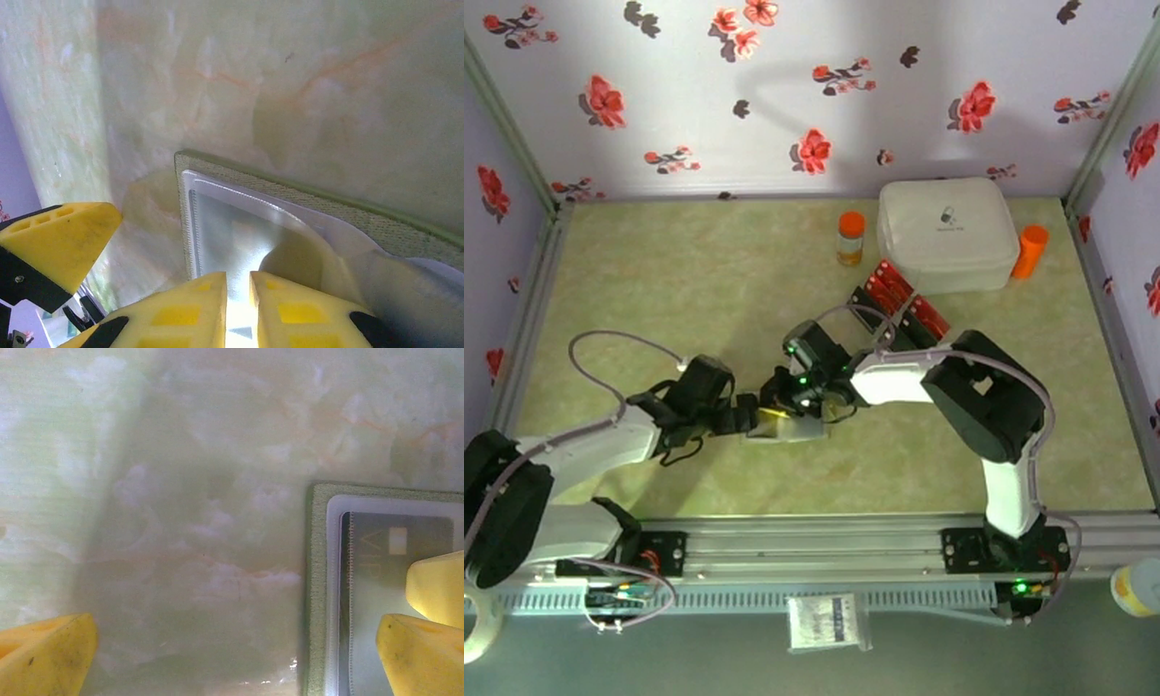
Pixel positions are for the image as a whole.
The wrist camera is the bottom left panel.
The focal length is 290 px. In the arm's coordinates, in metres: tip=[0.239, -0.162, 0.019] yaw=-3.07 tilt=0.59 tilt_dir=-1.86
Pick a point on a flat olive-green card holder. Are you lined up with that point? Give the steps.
Flat olive-green card holder: at (313, 580)
Spot straight below the gripper: (229, 603)
Offset right in the image ≈ 0.034 m
Offset up in the image ≈ 0.008 m
Image right, in the arm's axes = (cos(yaw), sin(yaw)) = (cos(-3.07), sin(-3.07)) = (-0.997, -0.072)
Image up, in the arm's axes = (-sin(yaw), cos(yaw)) = (0.072, -0.997)
Move = offset right · image right + offset up · image up = 0.034 · (-0.997, -0.072) + 0.008 · (0.072, -0.997) = (-0.033, -0.010) m
Target = tip + move = (0.239, -0.162) + (-0.033, -0.010) = (0.206, -0.172) m
Distance to move = √((-0.033)² + (-0.010)²) = 0.034 m
Lined up (within 0.02 m)? 0.034 ≥ 0.02, so no
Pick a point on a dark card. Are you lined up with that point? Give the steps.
Dark card: at (384, 558)
Spot straight below the gripper: (229, 603)
Offset right in the image ≈ 0.066 m
Offset up in the image ≈ 0.016 m
Image right, in the arm's axes = (cos(yaw), sin(yaw)) = (cos(-3.07), sin(-3.07)) = (-0.997, -0.072)
Image up, in the arm's axes = (-sin(yaw), cos(yaw)) = (0.072, -0.997)
Move = offset right · image right + offset up · image up = 0.066 · (-0.997, -0.072) + 0.016 · (0.072, -0.997) = (-0.065, -0.021) m
Target = tip + move = (0.239, -0.162) + (-0.065, -0.021) = (0.174, -0.183) m
Distance to move = √((-0.065)² + (-0.021)²) = 0.068 m
Lined up (within 0.02 m)? 0.068 ≥ 0.02, so no
